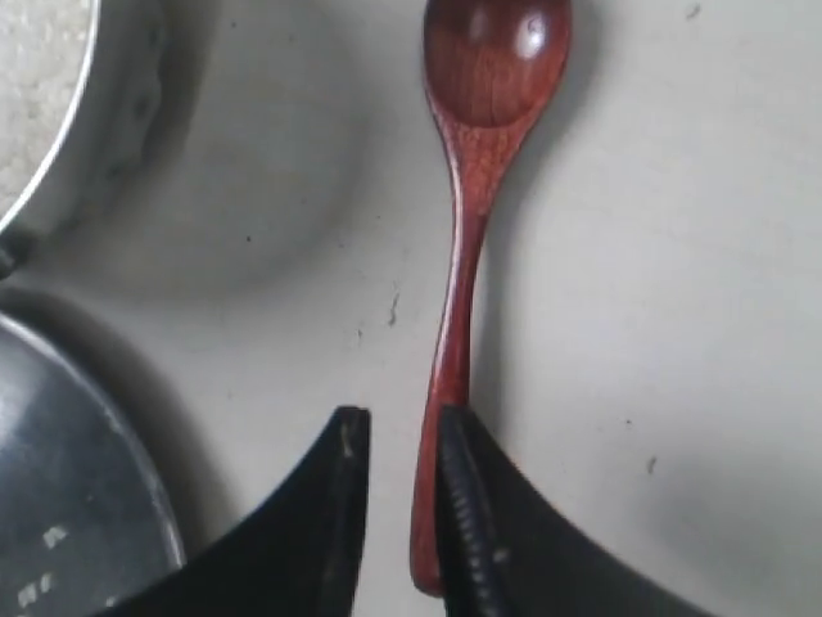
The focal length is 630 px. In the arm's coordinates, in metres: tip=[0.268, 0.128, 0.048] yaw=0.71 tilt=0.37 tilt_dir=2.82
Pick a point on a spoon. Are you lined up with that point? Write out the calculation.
Spoon: at (495, 52)
Going straight down, the gripper lands at: (439, 394)
Offset right in the picture ≈ 0.013 m
Offset up in the picture ≈ 0.090 m
Picture right, in the arm's axes = (cos(yaw), sin(yaw)) = (cos(0.71), sin(0.71)) = (0.758, 0.652)
Picture up, in the arm's axes = (-sin(yaw), cos(yaw)) = (-0.652, 0.758)
Move = offset right * picture right + offset up * picture up = 0.013 * (0.758, 0.652) + 0.090 * (-0.652, 0.758) = (-0.049, 0.077) m
Target = tip + move = (0.268, 0.128) + (-0.049, 0.077) = (0.219, 0.205) m
Distance to move = sqrt((-0.049)^2 + 0.077^2) = 0.091 m
Lined up (within 0.02 m)? 0.091 >= 0.02, so no
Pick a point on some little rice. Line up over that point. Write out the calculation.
Little rice: at (44, 32)
Going straight down, the gripper lands at: (439, 394)
Offset right in the picture ≈ -0.085 m
Offset up in the picture ≈ 0.085 m
Picture right, in the arm's axes = (cos(yaw), sin(yaw)) = (cos(0.71), sin(0.71)) = (0.758, 0.652)
Picture up, in the arm's axes = (-sin(yaw), cos(yaw)) = (-0.652, 0.758)
Move = offset right * picture right + offset up * picture up = -0.085 * (0.758, 0.652) + 0.085 * (-0.652, 0.758) = (-0.120, 0.009) m
Target = tip + move = (0.268, 0.128) + (-0.120, 0.009) = (0.148, 0.137) m
Distance to move = sqrt((-0.120)^2 + 0.009^2) = 0.120 m
Lined up before moving (within 0.02 m)? 0.120 >= 0.02, so no
